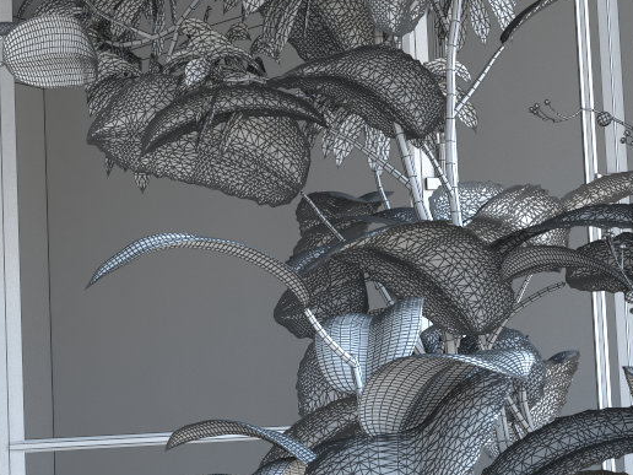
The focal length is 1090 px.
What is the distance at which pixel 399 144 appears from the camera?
136cm

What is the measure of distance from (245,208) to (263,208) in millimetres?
160

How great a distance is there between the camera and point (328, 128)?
1.38 meters

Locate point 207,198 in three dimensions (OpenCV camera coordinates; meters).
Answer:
(-0.81, -0.29, 8.13)

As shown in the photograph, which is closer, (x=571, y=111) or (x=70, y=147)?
(x=571, y=111)

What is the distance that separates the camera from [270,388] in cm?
765

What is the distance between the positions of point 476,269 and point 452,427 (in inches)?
18.9

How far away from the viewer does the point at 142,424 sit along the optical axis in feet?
27.4

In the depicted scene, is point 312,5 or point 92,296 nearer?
point 312,5

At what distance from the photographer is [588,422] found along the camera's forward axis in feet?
3.85

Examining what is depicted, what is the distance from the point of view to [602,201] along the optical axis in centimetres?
159

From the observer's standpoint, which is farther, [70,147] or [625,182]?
[70,147]

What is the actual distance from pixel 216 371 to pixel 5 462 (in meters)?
6.16

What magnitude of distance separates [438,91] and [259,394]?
6552 mm

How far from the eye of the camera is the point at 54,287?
357 inches

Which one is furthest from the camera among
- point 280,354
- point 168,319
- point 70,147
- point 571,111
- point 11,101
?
point 70,147

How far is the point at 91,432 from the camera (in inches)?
343

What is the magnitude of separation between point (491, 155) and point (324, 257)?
5.86m

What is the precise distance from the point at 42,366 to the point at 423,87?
26.6ft

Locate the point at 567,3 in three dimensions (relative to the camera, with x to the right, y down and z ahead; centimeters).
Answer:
(147, -137, 656)

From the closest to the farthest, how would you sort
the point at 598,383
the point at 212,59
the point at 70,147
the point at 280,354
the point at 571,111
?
the point at 212,59 → the point at 598,383 → the point at 571,111 → the point at 280,354 → the point at 70,147

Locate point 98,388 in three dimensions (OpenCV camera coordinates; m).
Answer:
(-1.76, 1.22, 8.68)

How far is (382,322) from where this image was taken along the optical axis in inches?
35.5
